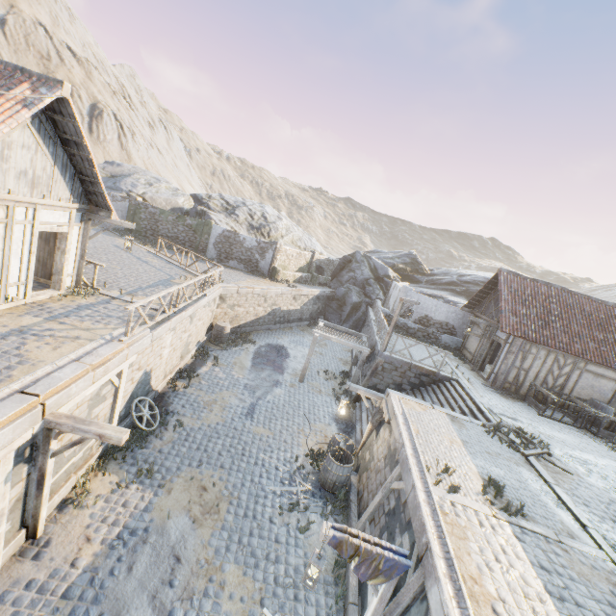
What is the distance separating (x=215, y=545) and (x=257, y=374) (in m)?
9.27

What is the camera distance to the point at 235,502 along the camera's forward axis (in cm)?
879

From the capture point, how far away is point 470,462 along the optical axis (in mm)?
8461

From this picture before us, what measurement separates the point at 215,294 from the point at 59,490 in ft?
36.4

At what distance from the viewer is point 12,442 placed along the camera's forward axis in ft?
17.1

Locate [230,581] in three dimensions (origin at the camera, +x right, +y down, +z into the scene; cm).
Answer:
(-173, 611, 688)

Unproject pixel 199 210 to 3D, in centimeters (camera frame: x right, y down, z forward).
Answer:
(-1029, -929, 2928)

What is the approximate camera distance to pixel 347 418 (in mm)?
15133

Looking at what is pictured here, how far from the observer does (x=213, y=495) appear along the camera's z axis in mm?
8805

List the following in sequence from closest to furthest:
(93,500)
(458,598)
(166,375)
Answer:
(458,598) → (93,500) → (166,375)

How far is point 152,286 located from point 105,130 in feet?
153

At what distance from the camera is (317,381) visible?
59.0 ft

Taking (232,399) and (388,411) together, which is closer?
(388,411)

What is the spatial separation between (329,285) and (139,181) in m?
20.8

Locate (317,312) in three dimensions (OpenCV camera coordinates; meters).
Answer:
(0.89, 0.42, 29.91)

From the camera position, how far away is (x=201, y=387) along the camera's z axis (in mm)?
13781

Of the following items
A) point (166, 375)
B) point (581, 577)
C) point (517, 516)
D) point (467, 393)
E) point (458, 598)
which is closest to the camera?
point (458, 598)

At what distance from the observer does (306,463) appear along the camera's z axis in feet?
36.8

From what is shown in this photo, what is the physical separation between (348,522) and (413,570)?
3.72 meters

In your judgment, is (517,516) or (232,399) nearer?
(517,516)

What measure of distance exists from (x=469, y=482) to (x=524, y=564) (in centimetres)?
196

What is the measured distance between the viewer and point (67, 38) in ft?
185

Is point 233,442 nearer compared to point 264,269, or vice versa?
point 233,442
